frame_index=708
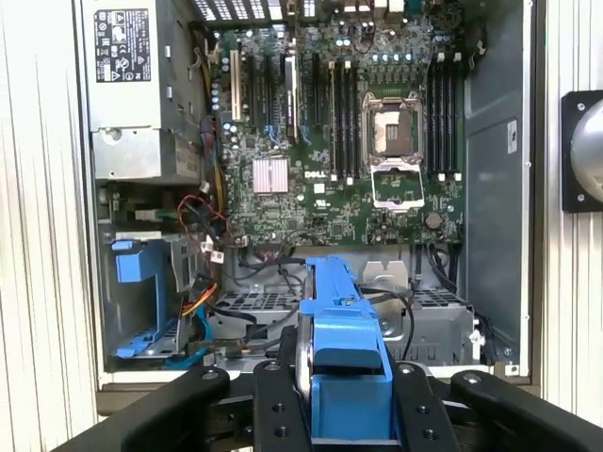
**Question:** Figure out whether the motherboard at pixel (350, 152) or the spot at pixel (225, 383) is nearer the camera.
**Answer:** The spot at pixel (225, 383)

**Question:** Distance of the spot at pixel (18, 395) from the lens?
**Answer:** Approx. 0.545 m

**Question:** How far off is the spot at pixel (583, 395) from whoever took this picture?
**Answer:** Approx. 0.531 m

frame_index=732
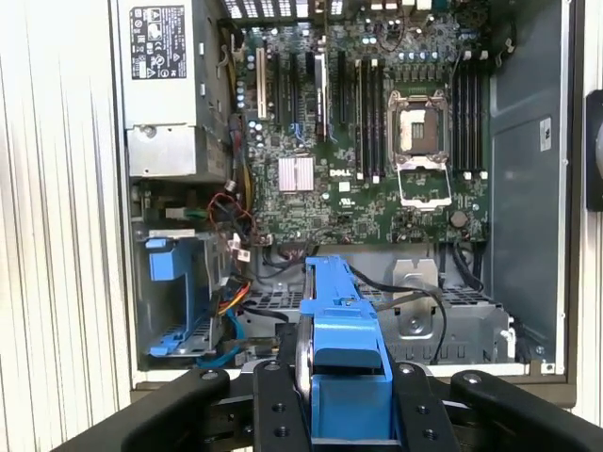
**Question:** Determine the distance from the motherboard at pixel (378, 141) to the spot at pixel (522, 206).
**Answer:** Approx. 0.187 m

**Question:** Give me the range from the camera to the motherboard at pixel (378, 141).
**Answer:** Approx. 0.487 m

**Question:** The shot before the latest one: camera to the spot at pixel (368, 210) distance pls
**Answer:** Approx. 0.497 m

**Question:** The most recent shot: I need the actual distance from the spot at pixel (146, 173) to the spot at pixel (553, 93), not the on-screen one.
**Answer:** Approx. 0.394 m

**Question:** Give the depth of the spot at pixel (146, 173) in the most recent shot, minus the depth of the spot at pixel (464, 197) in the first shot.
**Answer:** -0.151 m

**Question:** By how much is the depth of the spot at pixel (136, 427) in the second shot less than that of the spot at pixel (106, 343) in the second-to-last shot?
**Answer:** 0.272 m

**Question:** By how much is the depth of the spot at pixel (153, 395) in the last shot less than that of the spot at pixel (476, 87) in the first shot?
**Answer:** 0.366 m

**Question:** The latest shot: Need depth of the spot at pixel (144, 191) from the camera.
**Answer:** Approx. 0.370 m

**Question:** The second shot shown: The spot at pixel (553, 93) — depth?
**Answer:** Approx. 0.355 m

